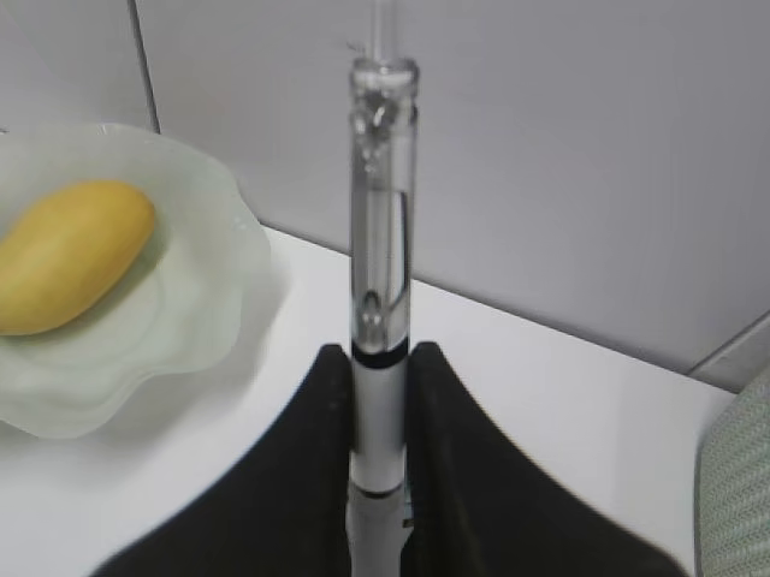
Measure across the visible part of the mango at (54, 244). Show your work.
Physical size ≈ 6.4 cm
Opposite edges: (25, 211), (101, 296)
Size in the image = sqrt((101 - 25)^2 + (296 - 211)^2) = 114 px
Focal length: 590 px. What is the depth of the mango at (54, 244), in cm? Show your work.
Depth = focal length * physical size / size in the image = 590 * 6.4 / 114 = 33.1 cm
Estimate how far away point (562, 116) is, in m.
0.290
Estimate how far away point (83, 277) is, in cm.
33.6
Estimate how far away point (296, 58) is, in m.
0.313
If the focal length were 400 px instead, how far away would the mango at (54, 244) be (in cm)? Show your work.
Depth = focal length * physical size / size in the image = 400 * 6.4 / 114 = 22.5 cm
